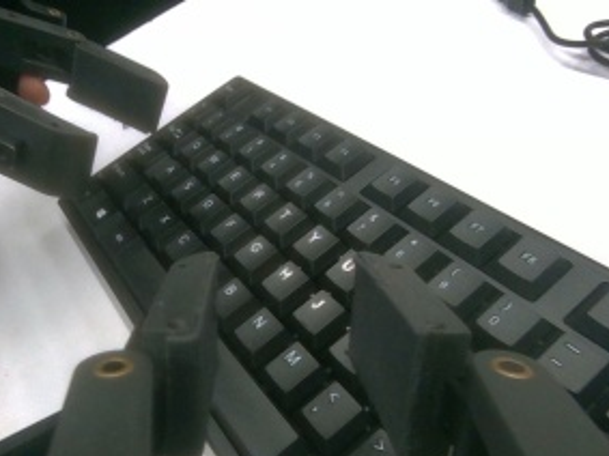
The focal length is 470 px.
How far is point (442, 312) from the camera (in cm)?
7.7
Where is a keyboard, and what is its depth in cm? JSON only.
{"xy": [252, 186], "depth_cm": 21.0}
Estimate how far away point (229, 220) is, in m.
0.20
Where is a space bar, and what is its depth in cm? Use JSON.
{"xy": [263, 435], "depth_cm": 14.0}
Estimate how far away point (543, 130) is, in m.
0.21
